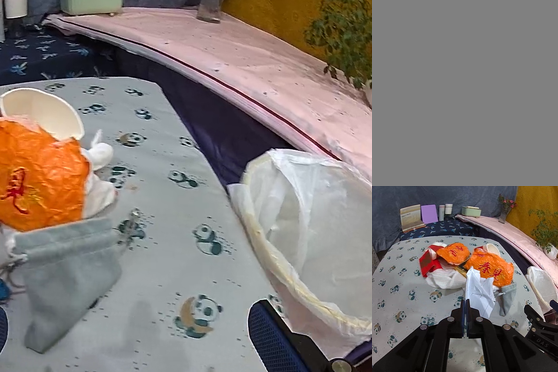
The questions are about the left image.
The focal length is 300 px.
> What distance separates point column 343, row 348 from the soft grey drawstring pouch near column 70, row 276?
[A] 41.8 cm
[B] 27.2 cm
B
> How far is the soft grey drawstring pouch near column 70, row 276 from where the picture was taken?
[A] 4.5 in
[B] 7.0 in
B
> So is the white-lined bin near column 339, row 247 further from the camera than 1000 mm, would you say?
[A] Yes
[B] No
B
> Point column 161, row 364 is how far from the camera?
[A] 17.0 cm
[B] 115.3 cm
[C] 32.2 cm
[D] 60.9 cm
A
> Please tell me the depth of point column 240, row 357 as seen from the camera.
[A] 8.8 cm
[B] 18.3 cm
B
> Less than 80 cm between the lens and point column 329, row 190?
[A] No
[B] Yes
B
